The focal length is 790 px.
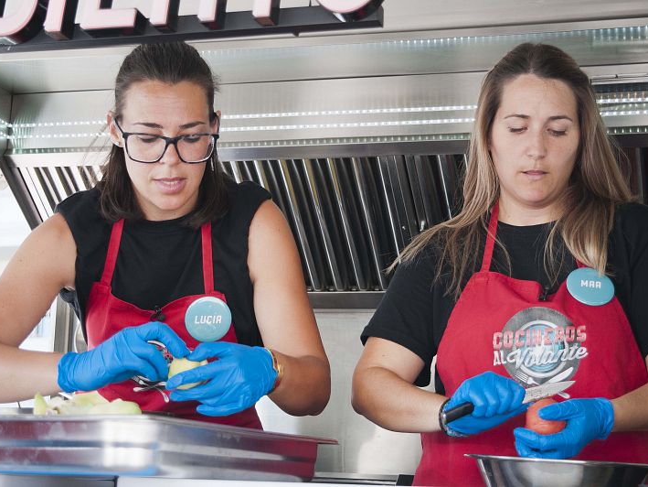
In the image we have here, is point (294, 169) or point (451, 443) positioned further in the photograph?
point (294, 169)

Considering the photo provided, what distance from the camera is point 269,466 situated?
1330 mm

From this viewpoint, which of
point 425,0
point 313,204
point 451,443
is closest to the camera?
point 451,443

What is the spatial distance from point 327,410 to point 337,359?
0.20 meters

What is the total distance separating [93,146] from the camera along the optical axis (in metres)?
3.19

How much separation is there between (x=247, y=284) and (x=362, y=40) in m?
1.14

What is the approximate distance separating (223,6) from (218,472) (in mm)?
1678

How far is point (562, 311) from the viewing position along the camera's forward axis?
1771mm

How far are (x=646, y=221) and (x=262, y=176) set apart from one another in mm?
1646

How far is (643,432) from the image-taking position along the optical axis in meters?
1.68

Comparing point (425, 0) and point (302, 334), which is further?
point (425, 0)

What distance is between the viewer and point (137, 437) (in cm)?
109

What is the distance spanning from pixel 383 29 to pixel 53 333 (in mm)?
1867

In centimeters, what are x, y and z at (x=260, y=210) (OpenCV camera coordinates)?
(-17, -9, 208)

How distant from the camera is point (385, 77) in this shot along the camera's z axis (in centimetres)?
298

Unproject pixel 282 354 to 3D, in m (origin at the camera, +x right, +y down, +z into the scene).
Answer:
(-0.09, 0.24, 1.72)

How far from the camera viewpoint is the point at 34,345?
3.94 metres

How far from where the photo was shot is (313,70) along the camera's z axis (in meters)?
2.99

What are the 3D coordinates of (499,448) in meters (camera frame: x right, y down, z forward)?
(0.39, 0.45, 1.73)

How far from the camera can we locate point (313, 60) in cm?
293

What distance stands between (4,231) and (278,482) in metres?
4.13

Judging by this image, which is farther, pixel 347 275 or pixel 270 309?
pixel 347 275

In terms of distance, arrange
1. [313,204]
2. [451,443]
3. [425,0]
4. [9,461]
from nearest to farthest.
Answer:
[9,461], [451,443], [425,0], [313,204]
